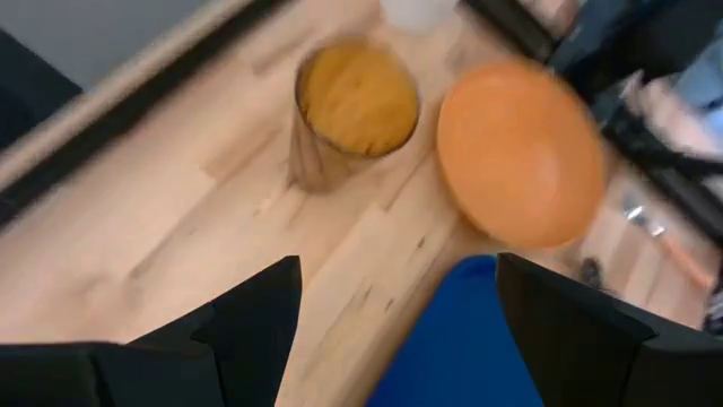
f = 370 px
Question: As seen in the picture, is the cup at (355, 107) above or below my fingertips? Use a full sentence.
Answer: In the picture, the cup at (355, 107) is above the fingertips.

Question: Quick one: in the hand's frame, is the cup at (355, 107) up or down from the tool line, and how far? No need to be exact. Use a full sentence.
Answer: For the arm to point straight at the cup at (355, 107), its up/down shift in the gripper frame is 0.03 metres up.

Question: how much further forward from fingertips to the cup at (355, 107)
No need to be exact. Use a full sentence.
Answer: Counting only the direction the gripper points, the cup at (355, 107) is ahead of the jaw tips by 0.21 metres.

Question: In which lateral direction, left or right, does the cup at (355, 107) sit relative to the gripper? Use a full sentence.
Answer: Relative to the end effector, the cup at (355, 107) falls on the left.

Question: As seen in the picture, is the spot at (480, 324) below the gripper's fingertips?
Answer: Yes.

